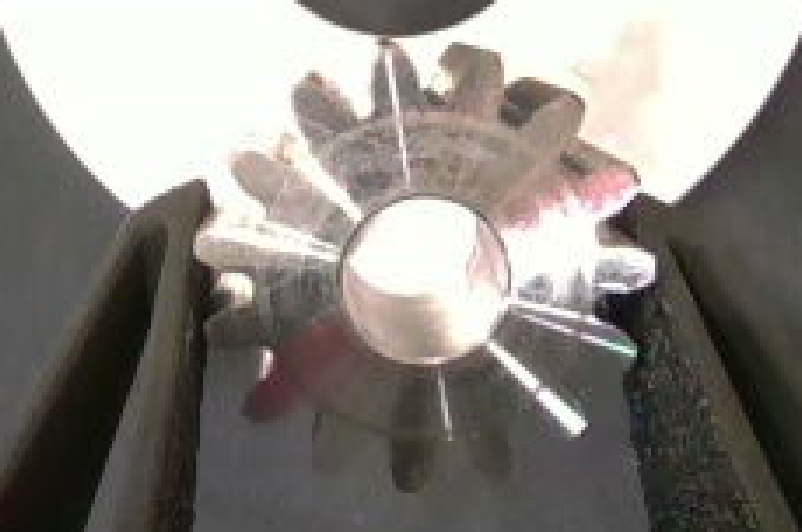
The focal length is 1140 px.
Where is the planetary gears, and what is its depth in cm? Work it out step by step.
Pixel: (415, 278)
Edge pixels: (227, 162), (616, 356)
Apparent span = √((616 − 227)² + (356 − 162)²) = 435 px
Real span ≈ 4.0 cm
Depth = focal length × real span ÷ apparent span = 1140 × 4.0 ÷ 435 = 10.5 cm
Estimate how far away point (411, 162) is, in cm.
10.4
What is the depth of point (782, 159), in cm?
19.2
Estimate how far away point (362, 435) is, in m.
0.108
